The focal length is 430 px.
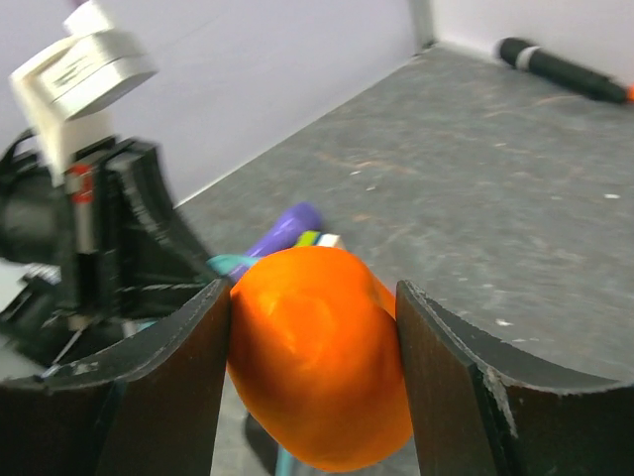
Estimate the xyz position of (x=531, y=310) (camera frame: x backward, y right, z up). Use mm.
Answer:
(-415, 210, -71)

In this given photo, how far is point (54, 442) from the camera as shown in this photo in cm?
5.2

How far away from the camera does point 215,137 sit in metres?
0.79

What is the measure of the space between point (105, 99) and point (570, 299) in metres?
0.42

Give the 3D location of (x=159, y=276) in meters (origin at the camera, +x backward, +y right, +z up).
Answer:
(-0.257, -0.094, -0.023)

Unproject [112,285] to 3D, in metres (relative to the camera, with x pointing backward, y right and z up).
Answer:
(-0.243, -0.116, -0.027)

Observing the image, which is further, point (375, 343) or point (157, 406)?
point (375, 343)

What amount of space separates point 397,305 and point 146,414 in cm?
8.7

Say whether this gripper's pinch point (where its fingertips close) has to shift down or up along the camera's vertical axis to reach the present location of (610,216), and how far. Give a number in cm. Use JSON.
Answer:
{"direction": "up", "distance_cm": 4.0}

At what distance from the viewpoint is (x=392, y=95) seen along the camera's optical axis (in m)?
0.75

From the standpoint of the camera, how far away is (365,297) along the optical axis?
13.9cm

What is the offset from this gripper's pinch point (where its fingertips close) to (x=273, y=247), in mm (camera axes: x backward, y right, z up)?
(-402, -55, 5)

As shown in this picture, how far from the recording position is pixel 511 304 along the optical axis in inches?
16.77

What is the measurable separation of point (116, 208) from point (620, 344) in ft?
1.36

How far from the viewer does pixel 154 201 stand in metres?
0.24

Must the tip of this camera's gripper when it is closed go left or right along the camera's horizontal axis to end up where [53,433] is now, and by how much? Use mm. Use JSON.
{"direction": "left", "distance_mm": 31}

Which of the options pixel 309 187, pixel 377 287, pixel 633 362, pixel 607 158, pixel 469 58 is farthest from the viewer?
pixel 469 58

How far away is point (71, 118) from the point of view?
20.6cm

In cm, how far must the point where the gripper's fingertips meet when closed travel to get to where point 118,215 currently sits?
14.0

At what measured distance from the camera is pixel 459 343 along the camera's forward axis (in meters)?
0.09

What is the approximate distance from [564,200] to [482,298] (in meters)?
0.16

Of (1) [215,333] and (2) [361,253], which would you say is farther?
(2) [361,253]

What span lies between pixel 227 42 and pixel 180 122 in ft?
0.51

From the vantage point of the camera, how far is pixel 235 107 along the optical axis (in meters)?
0.78

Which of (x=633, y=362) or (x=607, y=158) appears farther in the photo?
(x=607, y=158)

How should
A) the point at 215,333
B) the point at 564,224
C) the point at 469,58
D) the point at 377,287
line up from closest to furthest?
the point at 215,333 → the point at 377,287 → the point at 564,224 → the point at 469,58

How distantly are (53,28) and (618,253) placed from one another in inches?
29.47
